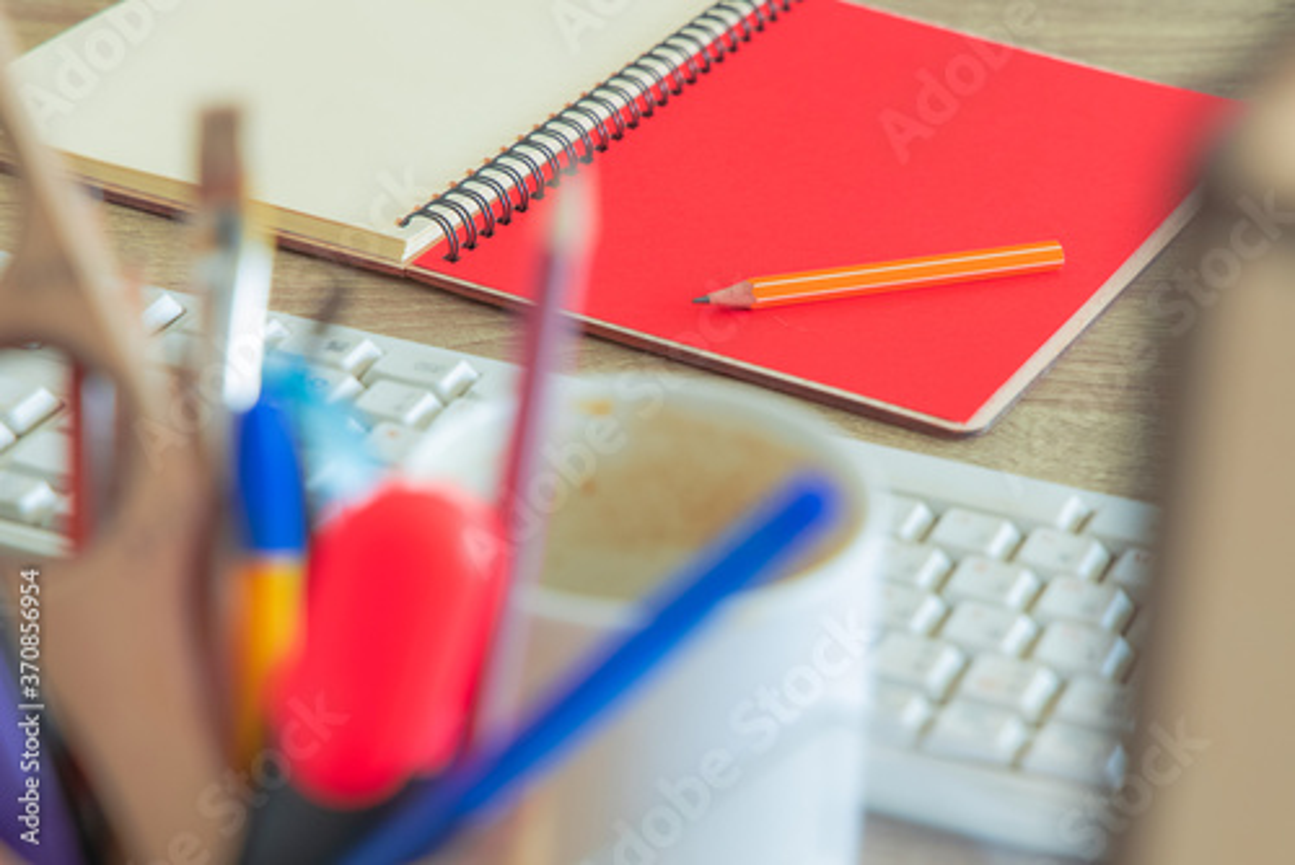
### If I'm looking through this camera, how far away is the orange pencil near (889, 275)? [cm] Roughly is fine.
Approx. 61 cm

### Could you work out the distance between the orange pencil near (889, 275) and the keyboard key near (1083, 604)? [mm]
Approx. 151 mm

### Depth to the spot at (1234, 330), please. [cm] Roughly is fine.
Approx. 29 cm

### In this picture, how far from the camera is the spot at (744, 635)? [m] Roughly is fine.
Approx. 0.34 m

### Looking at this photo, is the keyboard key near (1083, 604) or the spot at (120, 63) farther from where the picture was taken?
The spot at (120, 63)

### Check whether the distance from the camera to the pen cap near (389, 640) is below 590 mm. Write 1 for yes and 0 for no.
1

